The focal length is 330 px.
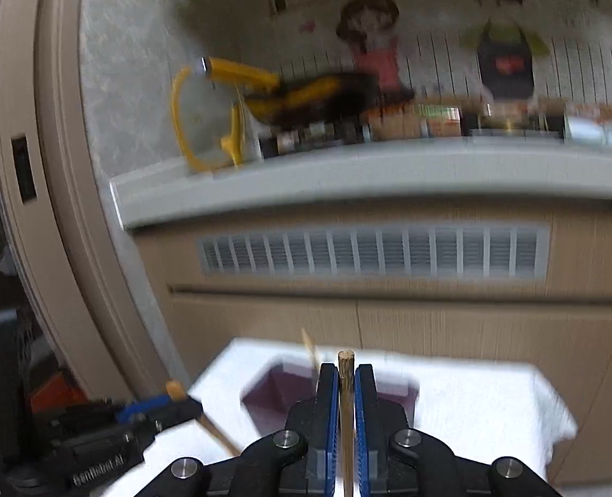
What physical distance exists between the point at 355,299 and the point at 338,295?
28 mm

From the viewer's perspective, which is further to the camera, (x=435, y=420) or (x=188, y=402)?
(x=435, y=420)

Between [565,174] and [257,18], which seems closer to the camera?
[565,174]

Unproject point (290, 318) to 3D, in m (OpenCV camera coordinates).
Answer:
(-0.029, 0.123, 0.580)

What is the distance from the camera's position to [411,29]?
77.3cm

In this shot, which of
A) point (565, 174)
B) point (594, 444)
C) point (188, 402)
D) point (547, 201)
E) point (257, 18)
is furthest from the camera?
point (257, 18)

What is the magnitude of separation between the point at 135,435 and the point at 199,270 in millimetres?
513

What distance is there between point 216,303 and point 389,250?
0.372 metres

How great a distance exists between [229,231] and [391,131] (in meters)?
0.588

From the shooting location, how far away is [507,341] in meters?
0.416

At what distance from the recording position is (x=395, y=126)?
0.893 meters

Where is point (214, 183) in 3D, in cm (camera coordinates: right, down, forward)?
(-14.7, -10.5, 51.1)

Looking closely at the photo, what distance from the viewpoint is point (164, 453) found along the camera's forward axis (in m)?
0.389

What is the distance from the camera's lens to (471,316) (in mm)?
432

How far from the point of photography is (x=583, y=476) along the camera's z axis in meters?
0.422

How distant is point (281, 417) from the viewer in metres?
0.307

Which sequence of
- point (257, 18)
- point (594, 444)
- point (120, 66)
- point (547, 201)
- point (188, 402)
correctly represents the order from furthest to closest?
point (257, 18) → point (120, 66) → point (594, 444) → point (547, 201) → point (188, 402)

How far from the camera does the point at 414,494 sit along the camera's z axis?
5.8 cm

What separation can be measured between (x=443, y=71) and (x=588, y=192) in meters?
0.664

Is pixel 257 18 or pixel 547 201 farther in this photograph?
pixel 257 18

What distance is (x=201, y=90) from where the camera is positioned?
77.7cm

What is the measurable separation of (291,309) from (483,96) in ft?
2.510

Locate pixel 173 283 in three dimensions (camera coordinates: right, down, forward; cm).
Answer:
(-29.4, 7.1, 69.0)
